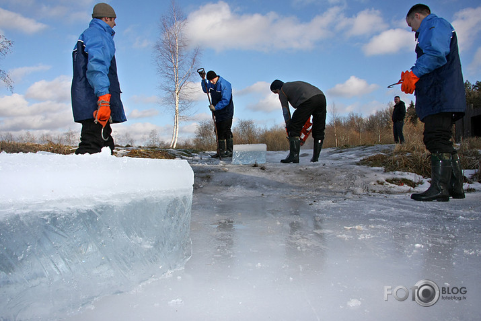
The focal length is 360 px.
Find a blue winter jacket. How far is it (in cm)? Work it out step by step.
Pixel: (438, 69)
Edge pixels: (432, 14), (442, 111)
Size in pixels = √((442 − 432)² + (111 − 14)²) = 98 px
Physical size ≈ 84.1 cm
Distance from the camera = focal length × physical size ÷ size in pixels = 360 × 84.1 ÷ 98 = 308.9 cm
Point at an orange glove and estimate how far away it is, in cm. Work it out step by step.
Pixel: (103, 110)
Edge pixels: (101, 126), (105, 93)
Size in pixels = √((105 − 101)² + (126 − 93)²) = 33 px
Physical size ≈ 26.6 cm
Distance from the camera = focal length × physical size ÷ size in pixels = 360 × 26.6 ÷ 33 = 290.2 cm
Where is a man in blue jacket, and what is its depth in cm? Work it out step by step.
Pixel: (437, 98)
Edge pixels: (426, 5), (445, 200)
Size in pixels = √((445 − 426)² + (200 − 5)²) = 196 px
Physical size ≈ 171.6 cm
Distance from the camera = focal length × physical size ÷ size in pixels = 360 × 171.6 ÷ 196 = 315.2 cm
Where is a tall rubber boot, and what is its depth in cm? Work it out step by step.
Pixel: (437, 180)
Edge pixels: (430, 200), (446, 153)
Size in pixels = √((446 − 430)² + (200 − 153)²) = 50 px
Physical size ≈ 43.4 cm
Distance from the camera = focal length × physical size ÷ size in pixels = 360 × 43.4 ÷ 50 = 312.5 cm
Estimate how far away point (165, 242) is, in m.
1.749
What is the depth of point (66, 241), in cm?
152.0
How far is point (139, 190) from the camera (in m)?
1.651
